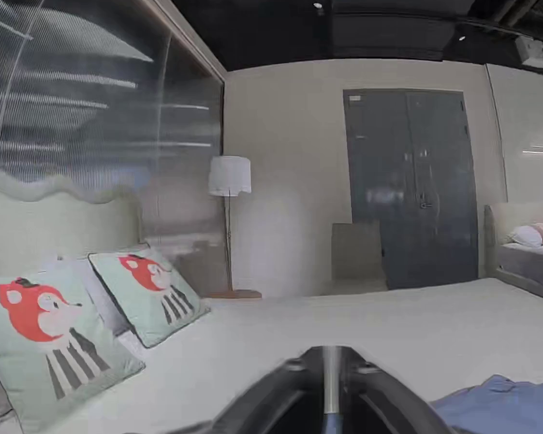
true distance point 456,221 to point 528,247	0.9 m
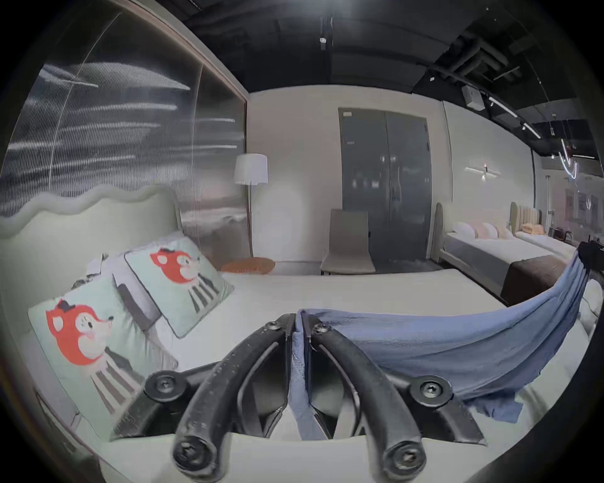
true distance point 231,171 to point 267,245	1.2 m
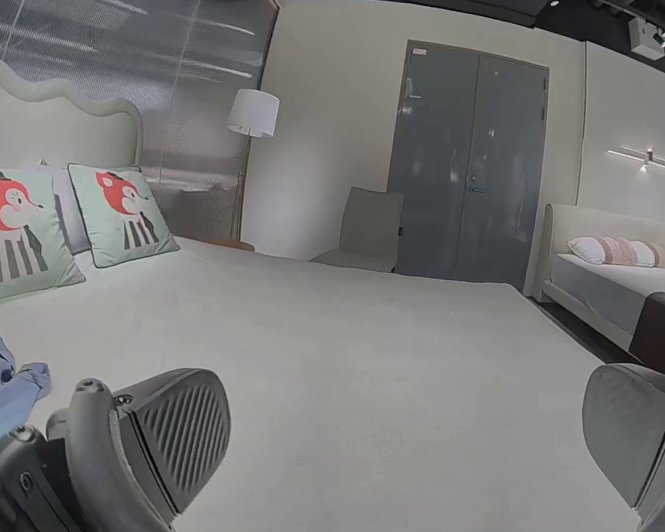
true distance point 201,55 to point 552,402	2.6 m
